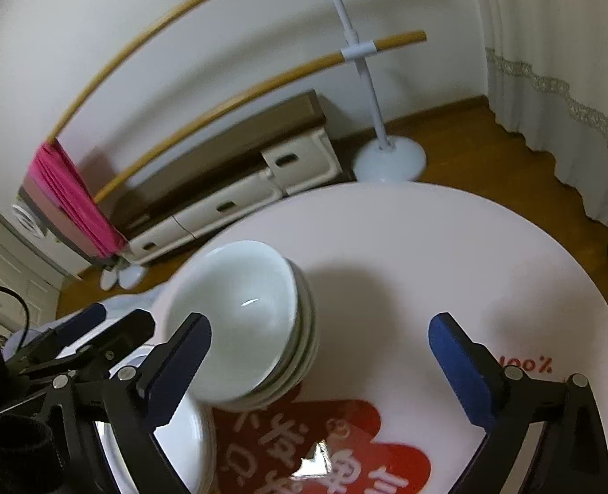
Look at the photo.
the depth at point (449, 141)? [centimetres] 116.4 cm
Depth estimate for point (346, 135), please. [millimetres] 1426 mm
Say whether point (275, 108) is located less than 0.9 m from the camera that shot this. Nope
